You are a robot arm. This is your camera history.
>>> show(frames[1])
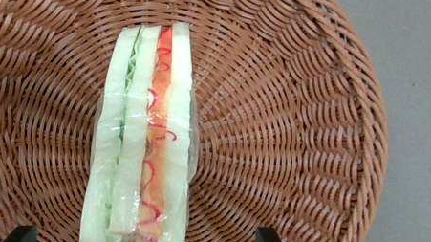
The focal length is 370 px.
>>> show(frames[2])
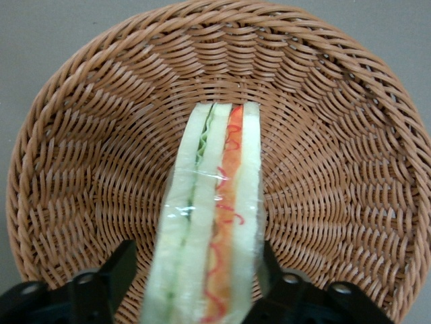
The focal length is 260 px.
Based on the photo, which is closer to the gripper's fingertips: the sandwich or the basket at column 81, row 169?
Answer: sandwich
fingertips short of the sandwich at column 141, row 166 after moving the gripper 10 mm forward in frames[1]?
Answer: yep
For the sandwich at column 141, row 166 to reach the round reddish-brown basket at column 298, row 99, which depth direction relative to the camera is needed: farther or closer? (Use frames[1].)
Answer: farther
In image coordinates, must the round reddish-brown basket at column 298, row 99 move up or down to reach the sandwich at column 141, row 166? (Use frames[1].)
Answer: down
